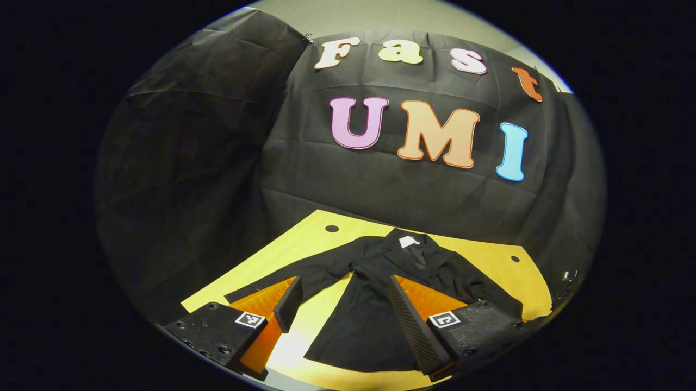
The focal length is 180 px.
i need the depth for the spot at x=394, y=98
Round it.
24 inches.

i need the depth for the spot at x=219, y=101
Round it.
18 inches.

i need the depth for the spot at x=278, y=261
Round it.
16 inches.

i need the depth for the spot at x=434, y=86
Round it.
20 inches.

i need the depth for the spot at x=408, y=130
Round it.
24 inches.

i need the depth for the spot at x=392, y=253
Round it.
19 inches.

Camera distance of the spot at x=294, y=182? Round it.
35 inches.

How far is the spot at x=392, y=253 to the spot at x=434, y=86? Round it.
31 inches.

